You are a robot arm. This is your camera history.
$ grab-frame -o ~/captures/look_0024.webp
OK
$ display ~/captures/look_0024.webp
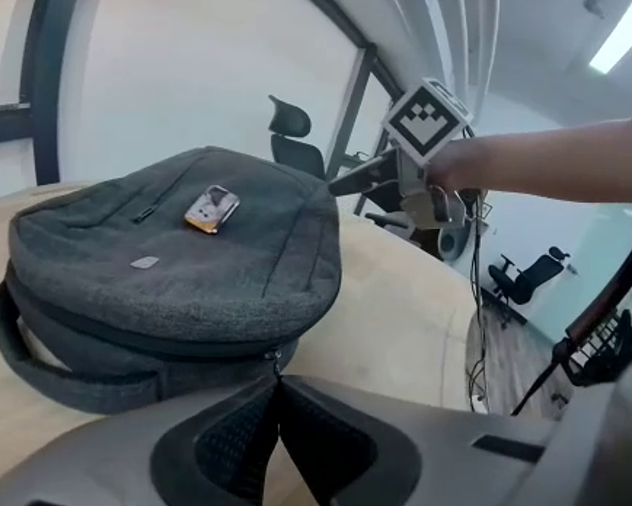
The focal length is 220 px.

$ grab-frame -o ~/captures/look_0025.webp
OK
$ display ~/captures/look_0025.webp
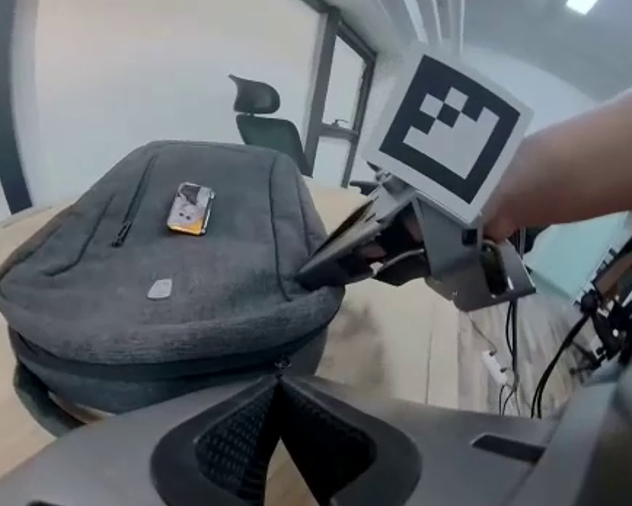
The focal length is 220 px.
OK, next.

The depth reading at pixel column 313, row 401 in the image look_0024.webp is 75 millimeters.
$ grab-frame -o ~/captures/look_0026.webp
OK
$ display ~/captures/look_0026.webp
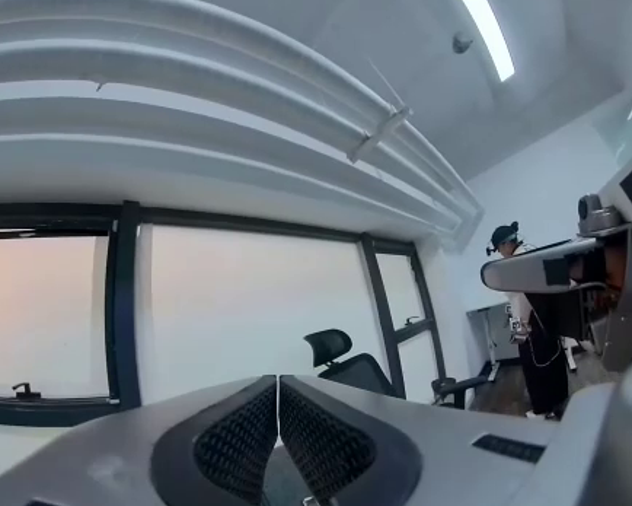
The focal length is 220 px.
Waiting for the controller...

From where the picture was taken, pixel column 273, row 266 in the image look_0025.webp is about 208 millimeters away.
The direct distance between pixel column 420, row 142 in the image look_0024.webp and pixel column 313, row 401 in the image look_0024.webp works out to 233 millimeters.
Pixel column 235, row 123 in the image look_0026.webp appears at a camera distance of 838 millimeters.
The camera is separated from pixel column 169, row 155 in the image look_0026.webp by 715 millimeters.
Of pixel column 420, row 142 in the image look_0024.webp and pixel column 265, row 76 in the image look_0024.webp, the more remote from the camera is pixel column 265, row 76 in the image look_0024.webp.
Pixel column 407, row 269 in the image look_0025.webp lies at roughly 177 millimeters from the camera.
